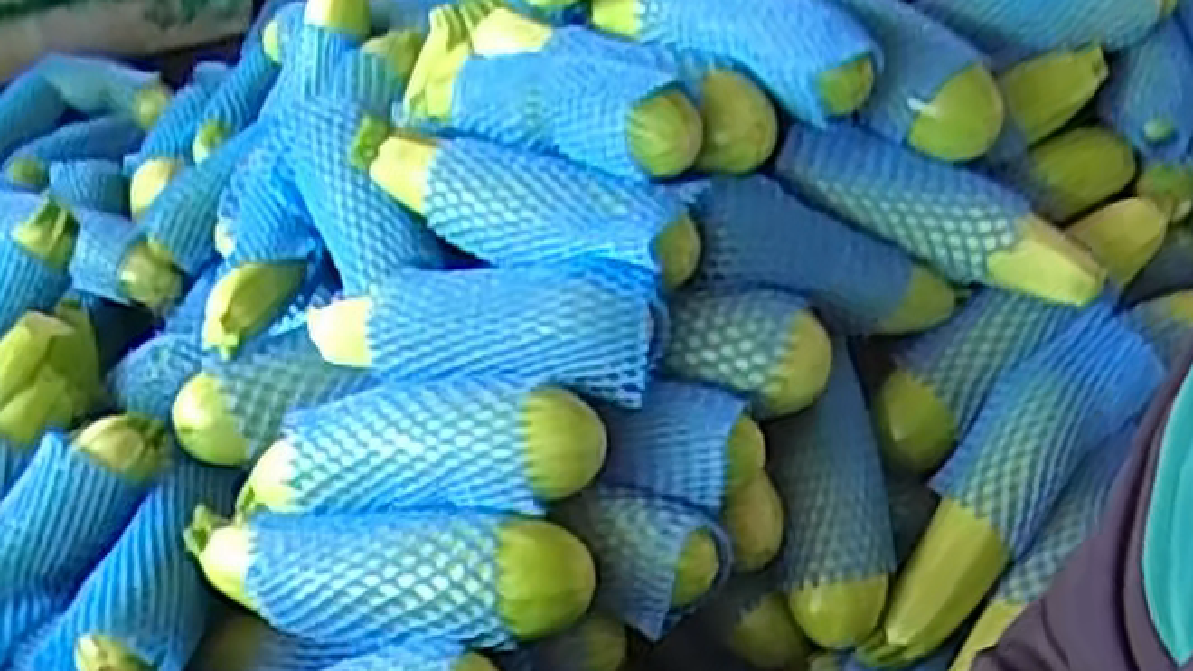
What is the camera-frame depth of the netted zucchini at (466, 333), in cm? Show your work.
Opposite edges: (308, 313), (658, 355)
True span across the line of sight: about 20.2 cm
Apparent span = sqrt((658 - 308)^2 + (355 - 313)^2) = 353 px
Focal length: about 1410 px
Depth = focal length * true span / apparent span = 1410 * 20.2 / 353 = 80.7 cm
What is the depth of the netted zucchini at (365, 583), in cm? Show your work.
Opposite edges: (202, 573), (598, 581)
True span across the line of sight: about 22.0 cm
Apparent span = sqrt((598 - 202)^2 + (581 - 573)^2) = 396 px
Depth = focal length * true span / apparent span = 1410 * 22.0 / 396 = 78.3 cm
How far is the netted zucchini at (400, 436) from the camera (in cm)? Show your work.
Opposite edges: (264, 450), (608, 450)
True span across the line of sight: about 19.1 cm
Apparent span = 608 - 264 = 344 px
Depth = focal length * true span / apparent span = 1410 * 19.1 / 344 = 78.3 cm
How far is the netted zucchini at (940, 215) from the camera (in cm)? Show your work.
Opposite edges: (783, 139), (1103, 289)
True span across the line of sight: about 23.0 cm
Apparent span = sqrt((1103 - 783)^2 + (289 - 139)^2) = 353 px
Depth = focal length * true span / apparent span = 1410 * 23.0 / 353 = 91.9 cm
